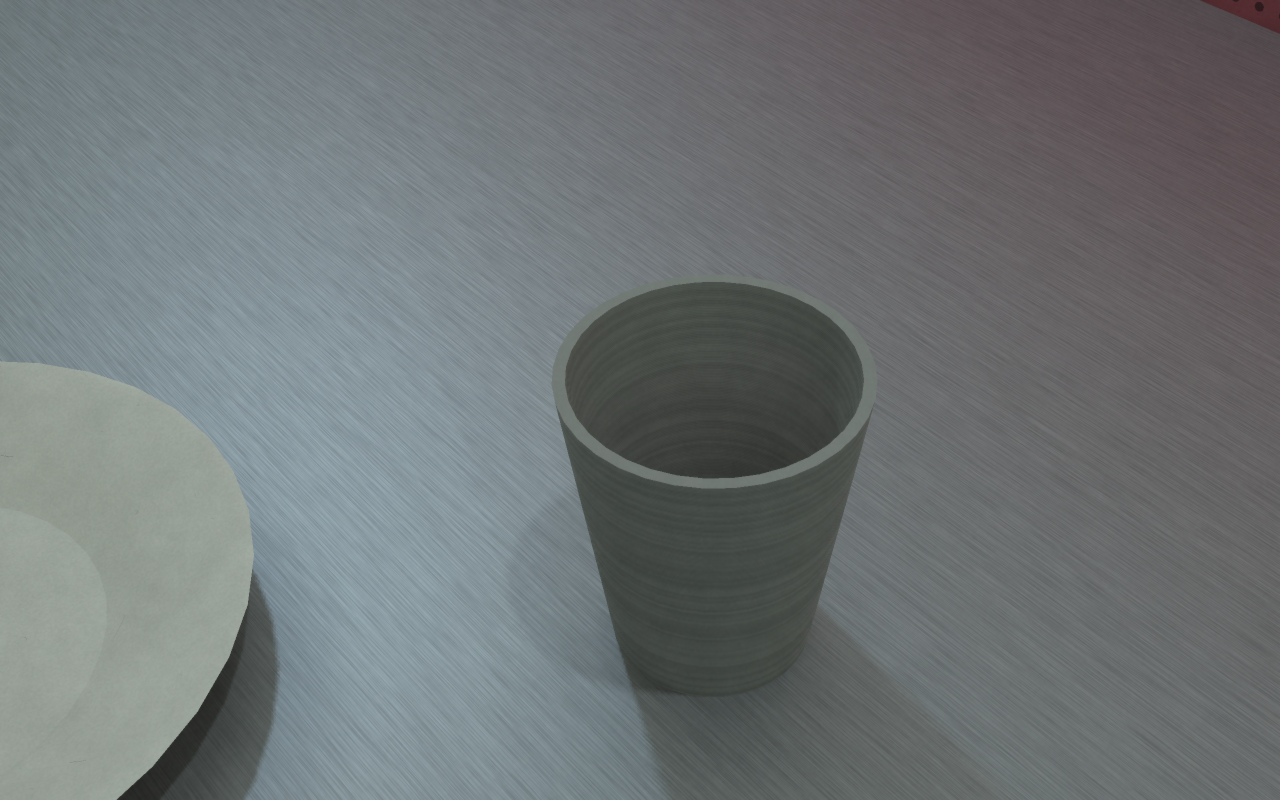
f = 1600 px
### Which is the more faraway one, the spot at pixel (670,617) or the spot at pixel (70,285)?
The spot at pixel (70,285)

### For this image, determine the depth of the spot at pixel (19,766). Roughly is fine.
Approximately 383 millimetres

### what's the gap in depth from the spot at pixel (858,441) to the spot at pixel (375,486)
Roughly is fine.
Approximately 106 millimetres

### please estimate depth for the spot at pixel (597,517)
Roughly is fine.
Approximately 365 millimetres

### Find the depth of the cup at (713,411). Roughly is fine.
Approximately 408 millimetres

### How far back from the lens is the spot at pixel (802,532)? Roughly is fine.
Approximately 356 millimetres

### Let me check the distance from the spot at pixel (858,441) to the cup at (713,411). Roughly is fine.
Approximately 64 millimetres

